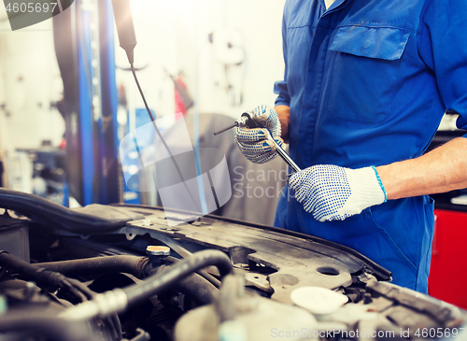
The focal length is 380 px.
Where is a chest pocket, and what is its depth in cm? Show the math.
Pixel: (364, 73)
Endpoints: (350, 120), (377, 28)
Size in pixels = √((377 - 350)² + (120 - 28)²) = 96 px
Real size ≈ 18.3 cm
Depth = focal length × real size / size in pixels = 380 × 18.3 / 96 = 72.4 cm
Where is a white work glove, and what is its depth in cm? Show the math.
Pixel: (337, 191)
Endpoints: (290, 187), (385, 191)
Size in pixels = √((385 - 290)² + (191 - 187)²) = 95 px
Real size ≈ 16.7 cm
Depth = focal length × real size / size in pixels = 380 × 16.7 / 95 = 66.8 cm
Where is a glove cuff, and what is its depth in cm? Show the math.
Pixel: (367, 186)
Endpoints: (350, 169), (380, 203)
Size in pixels = √((380 - 350)² + (203 - 169)²) = 45 px
Real size ≈ 7.8 cm
Depth = focal length × real size / size in pixels = 380 × 7.8 / 45 = 65.9 cm
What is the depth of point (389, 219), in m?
0.72
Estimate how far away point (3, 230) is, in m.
0.68
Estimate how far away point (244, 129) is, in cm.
82.5
